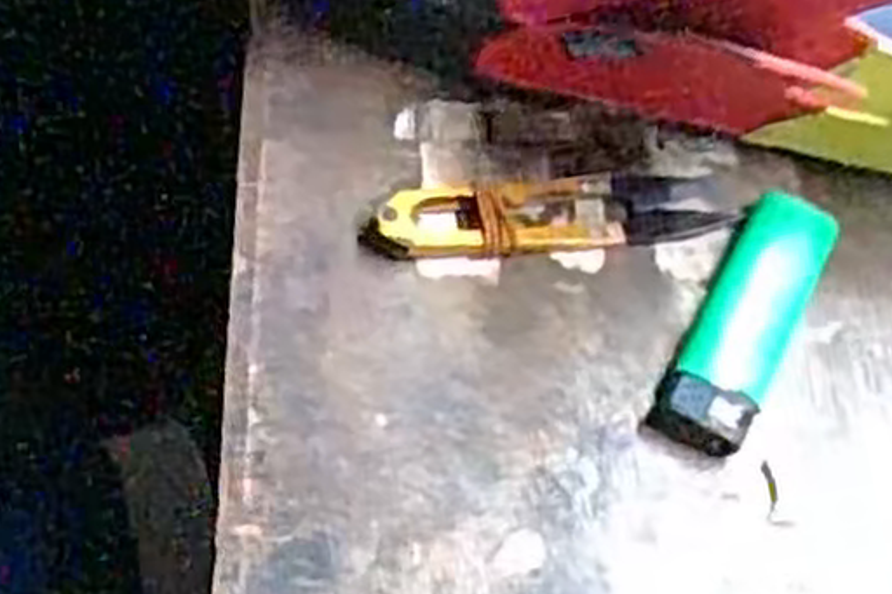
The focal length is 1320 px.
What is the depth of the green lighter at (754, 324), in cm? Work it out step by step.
Edges: (806, 199), (682, 446)
Real size ≈ 7.4 cm
Size in the image = √((806 − 682)² + (446 − 199)²) = 276 px
Depth = focal length × real size ÷ size in the image = 1320 × 7.4 ÷ 276 = 35.4 cm
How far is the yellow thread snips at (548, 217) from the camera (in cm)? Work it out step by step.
Edges: (358, 234), (741, 207)
Real size ≈ 10.8 cm
Size in the image = √((741 − 358)² + (234 − 207)²) = 384 px
Depth = focal length × real size ÷ size in the image = 1320 × 10.8 ÷ 384 = 37.1 cm
